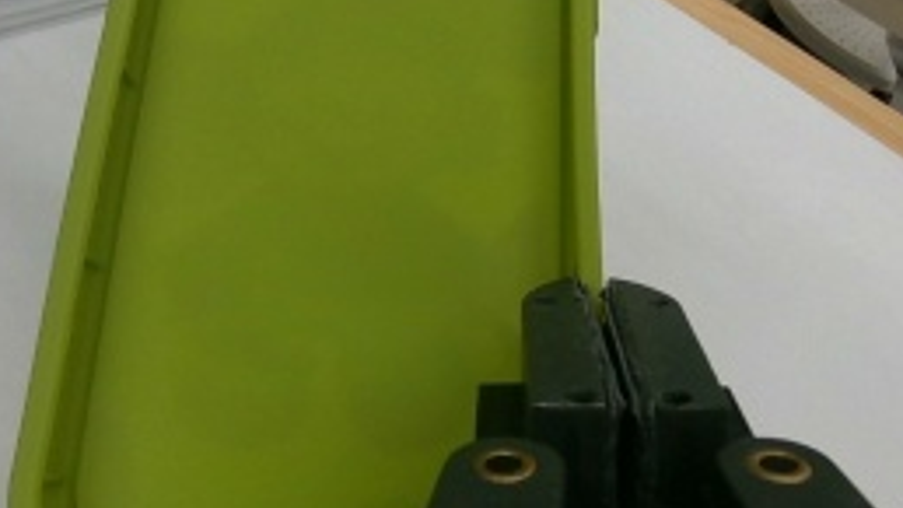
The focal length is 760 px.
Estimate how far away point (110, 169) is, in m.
0.097
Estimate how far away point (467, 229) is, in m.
0.100
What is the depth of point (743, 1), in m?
1.975
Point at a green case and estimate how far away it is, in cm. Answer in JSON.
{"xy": [330, 201], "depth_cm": 10.0}
